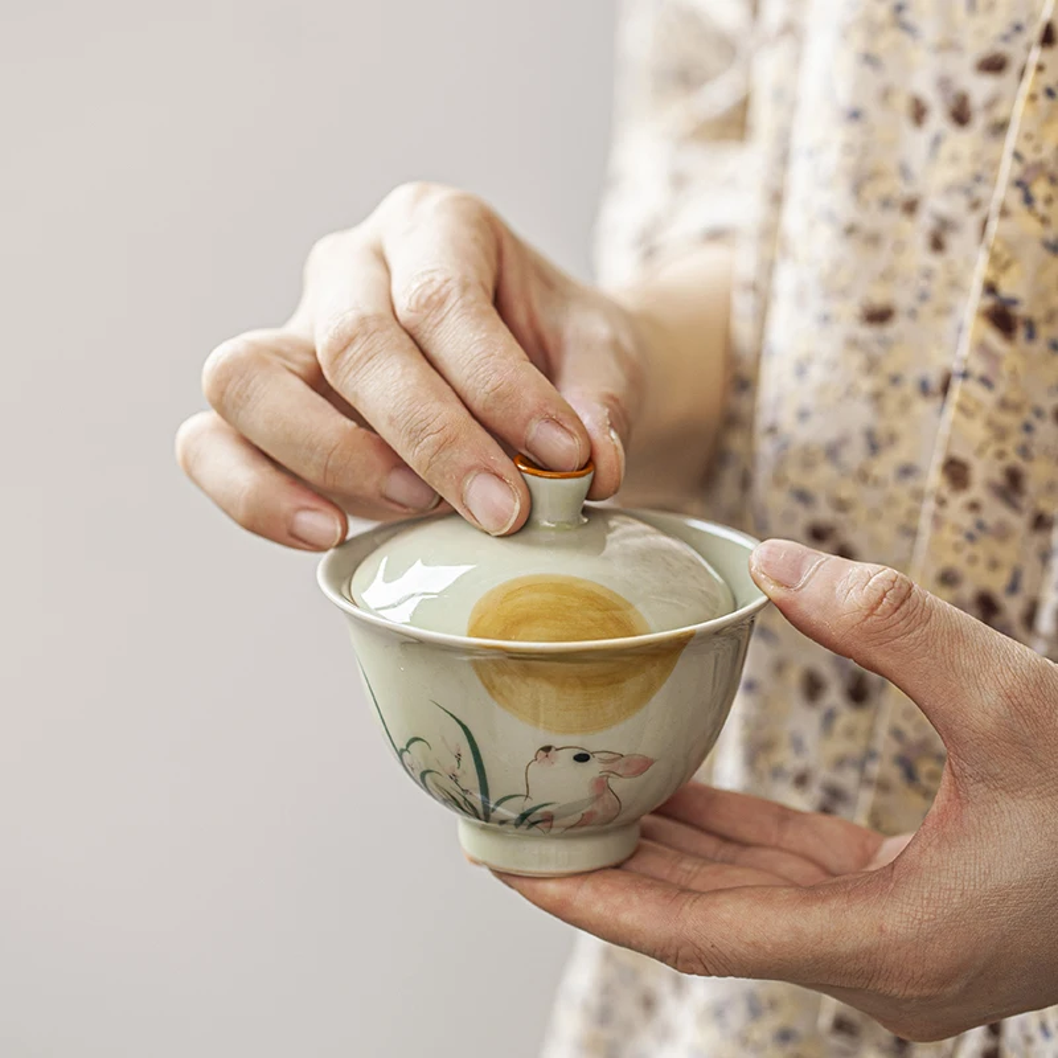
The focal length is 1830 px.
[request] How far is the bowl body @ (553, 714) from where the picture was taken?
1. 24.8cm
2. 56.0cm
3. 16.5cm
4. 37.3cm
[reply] 4.
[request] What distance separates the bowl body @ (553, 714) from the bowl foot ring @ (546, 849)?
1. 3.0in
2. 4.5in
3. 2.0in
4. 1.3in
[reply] 3.
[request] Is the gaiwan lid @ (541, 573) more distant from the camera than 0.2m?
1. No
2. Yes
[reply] 2.
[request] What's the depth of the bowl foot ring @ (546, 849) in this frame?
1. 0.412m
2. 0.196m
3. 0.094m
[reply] 1.
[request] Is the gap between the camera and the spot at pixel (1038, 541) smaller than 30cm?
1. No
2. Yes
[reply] 1.
